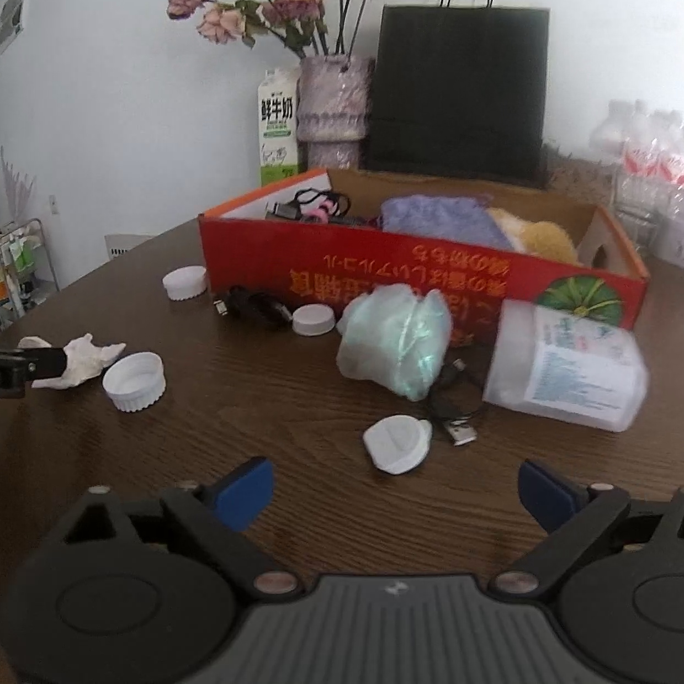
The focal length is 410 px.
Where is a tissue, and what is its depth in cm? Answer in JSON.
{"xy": [86, 364], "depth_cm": 22.3}
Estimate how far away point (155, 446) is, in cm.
18.9
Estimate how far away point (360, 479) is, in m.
0.183
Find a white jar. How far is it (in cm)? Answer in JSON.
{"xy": [568, 366], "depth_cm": 19.0}
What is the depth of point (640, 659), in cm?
3.5
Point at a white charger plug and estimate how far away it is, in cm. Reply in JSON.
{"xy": [397, 443], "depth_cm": 18.5}
